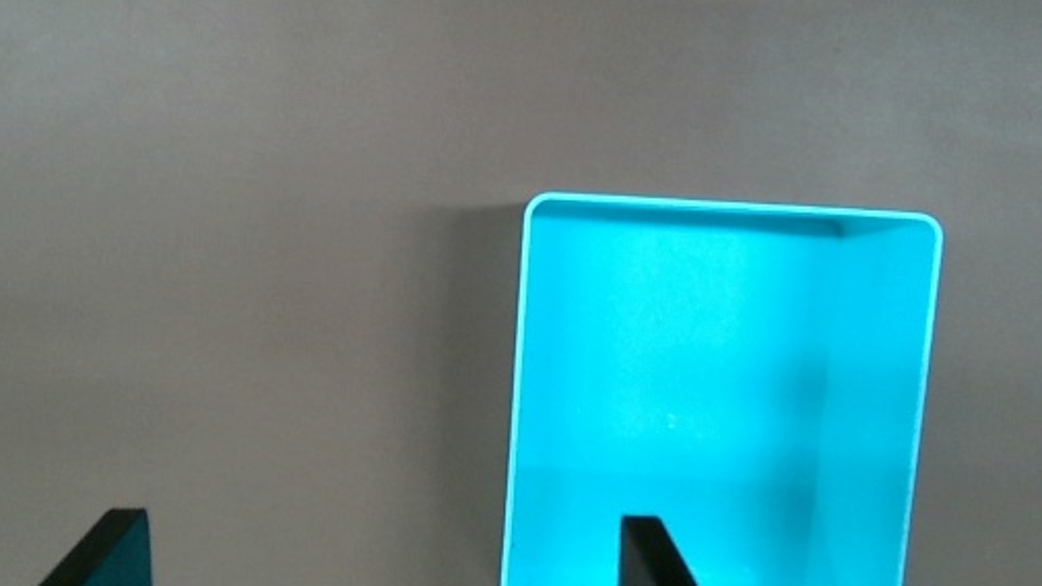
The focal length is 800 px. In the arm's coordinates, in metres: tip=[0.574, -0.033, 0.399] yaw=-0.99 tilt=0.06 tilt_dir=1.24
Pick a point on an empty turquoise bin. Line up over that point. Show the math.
Empty turquoise bin: pixel (719, 421)
Going straight down, the gripper lands at: (444, 287)
Offset right in the picture: about 0.190 m
Offset up in the picture: about -0.098 m
Picture right, in the arm's axes = (cos(yaw), sin(yaw)) = (cos(-0.99), sin(-0.99)) = (0.549, -0.836)
Picture up, in the arm's axes = (-sin(yaw), cos(yaw)) = (0.836, 0.549)
Move = offset right * picture right + offset up * picture up = 0.190 * (0.549, -0.836) + (-0.098) * (0.836, 0.549) = (0.022, -0.213) m
Goal = tip + move = (0.574, -0.033) + (0.022, -0.213) = (0.596, -0.246) m
Length of the move = sqrt(0.022^2 + (-0.213)^2) = 0.214 m
Lined up before the move (within 0.02 m)? 0.214 >= 0.02, so no
